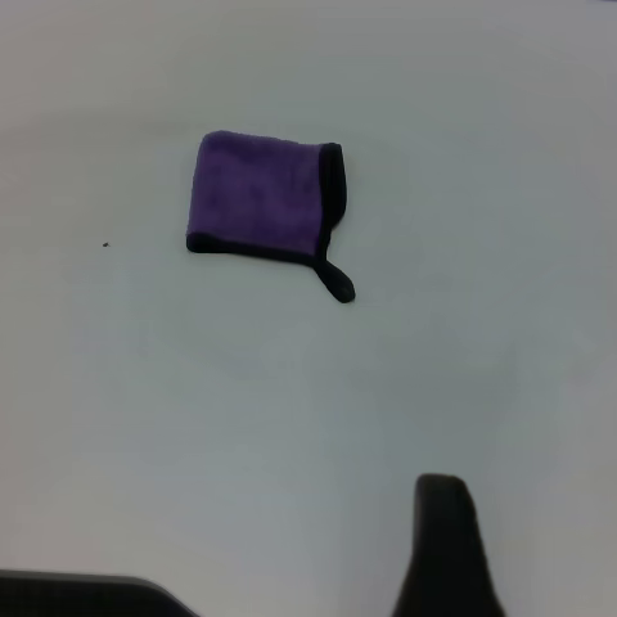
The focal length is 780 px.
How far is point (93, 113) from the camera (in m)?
0.678
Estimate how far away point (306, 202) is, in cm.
61.3
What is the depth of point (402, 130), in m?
0.672
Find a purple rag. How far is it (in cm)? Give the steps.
Pixel: (269, 199)
Edge pixels: (190, 205), (337, 222)
Apparent size = √((337 − 190)² + (222 − 205)²) = 148 px
True size ≈ 11.5 cm
Distance = focal length × true size / apparent size = 780 × 11.5 / 148 = 60.6 cm
